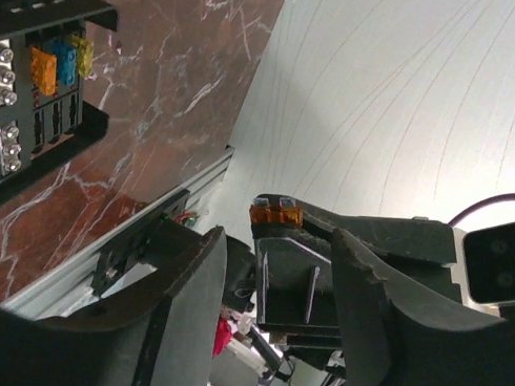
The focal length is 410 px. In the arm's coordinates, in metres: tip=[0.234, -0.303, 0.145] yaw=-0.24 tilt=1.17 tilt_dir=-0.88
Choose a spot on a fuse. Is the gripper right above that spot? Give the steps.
Fuse: at (276, 210)
Going straight down, the gripper lands at: (262, 231)
Offset right in the image ≈ 0.009 m
Offset up in the image ≈ 0.005 m
Image right, in the arm's axes = (cos(yaw), sin(yaw)) = (cos(-0.24), sin(-0.24)) = (0.971, -0.238)
Image up, in the arm's axes = (-sin(yaw), cos(yaw)) = (0.238, 0.971)
Move = offset right * image right + offset up * image up = 0.009 * (0.971, -0.238) + 0.005 * (0.238, 0.971) = (0.010, 0.003) m
Target = tip + move = (0.234, -0.303) + (0.010, 0.003) = (0.244, -0.300) m
Distance to move = sqrt(0.010^2 + 0.003^2) = 0.010 m
Lined up (within 0.02 m)? 0.010 < 0.02, so yes
